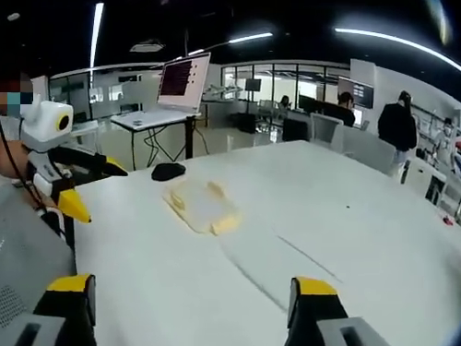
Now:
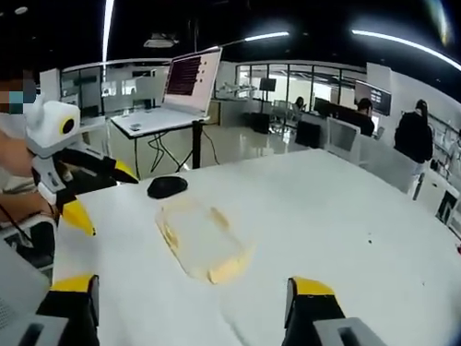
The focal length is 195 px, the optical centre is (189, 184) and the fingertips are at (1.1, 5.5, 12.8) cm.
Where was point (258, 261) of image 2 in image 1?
[252, 220]
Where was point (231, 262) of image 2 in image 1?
[230, 219]
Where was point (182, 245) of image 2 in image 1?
[187, 209]
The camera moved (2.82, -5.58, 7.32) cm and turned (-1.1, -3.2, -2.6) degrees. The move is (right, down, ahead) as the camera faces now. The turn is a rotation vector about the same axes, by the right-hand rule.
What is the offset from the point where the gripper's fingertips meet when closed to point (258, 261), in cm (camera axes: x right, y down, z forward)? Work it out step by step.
In image 1: (252, 220)
Lens distortion: too large to triangulate
Estimated depth ≈ 28.2 cm
Right of the camera ≈ 11.2 cm
Down from the camera ≈ 12.4 cm
From the fingertips = (right, down, depth) - fingertips = (11.2, 12.4, 28.2) - (1.1, 5.5, 12.8) = (10.1, 6.9, 15.4) cm
Between the fingers? no
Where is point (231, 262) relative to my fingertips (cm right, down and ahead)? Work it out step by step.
In image 1: (230, 219)
Lens distortion: too large to triangulate
Estimated depth ≈ 27.5 cm
Right of the camera ≈ 6.5 cm
Down from the camera ≈ 11.8 cm
From the fingertips = (right, down, depth) - fingertips = (6.5, 11.8, 27.5) - (1.1, 5.5, 12.8) = (5.4, 6.3, 14.7) cm
Between the fingers? no
